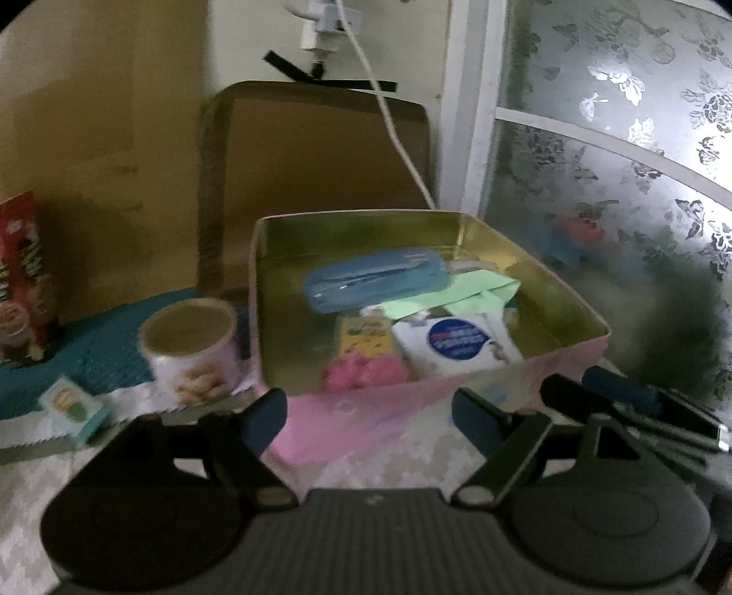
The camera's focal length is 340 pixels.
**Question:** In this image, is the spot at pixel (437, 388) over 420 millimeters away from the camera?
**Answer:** no

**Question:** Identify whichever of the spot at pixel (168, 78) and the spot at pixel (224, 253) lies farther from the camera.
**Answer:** spot at pixel (224, 253)

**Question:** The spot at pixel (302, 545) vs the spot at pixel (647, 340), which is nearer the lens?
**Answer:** spot at pixel (302, 545)

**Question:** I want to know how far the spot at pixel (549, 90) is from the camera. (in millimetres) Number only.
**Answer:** 381

